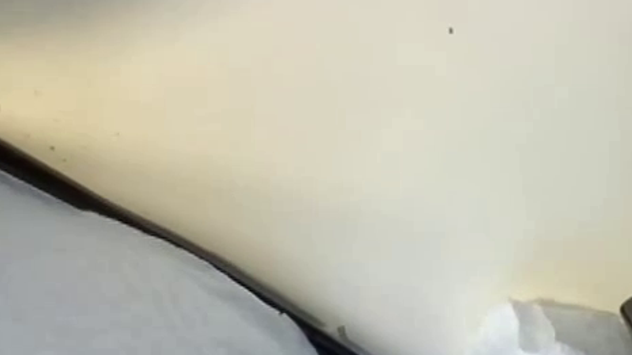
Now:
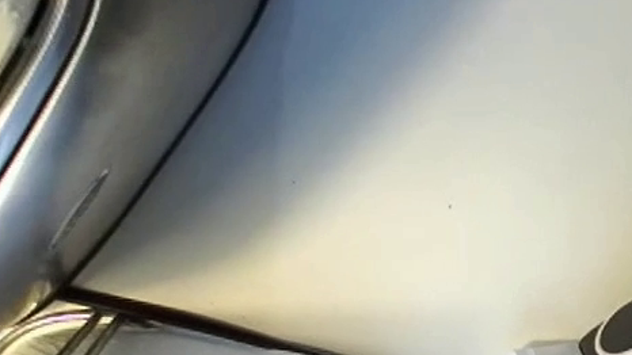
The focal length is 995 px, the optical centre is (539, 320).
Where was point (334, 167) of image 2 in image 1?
out of view
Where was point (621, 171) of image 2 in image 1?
out of view
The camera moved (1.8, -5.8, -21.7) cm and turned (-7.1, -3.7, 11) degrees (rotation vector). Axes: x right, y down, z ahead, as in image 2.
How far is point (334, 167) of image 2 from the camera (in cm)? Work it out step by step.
Same point in image 1: out of view, so can't triangulate
Depth by eye ≈ 47.8 cm
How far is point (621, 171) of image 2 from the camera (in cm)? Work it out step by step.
Same point in image 1: out of view, so can't triangulate
Depth by eye ≈ 49.0 cm
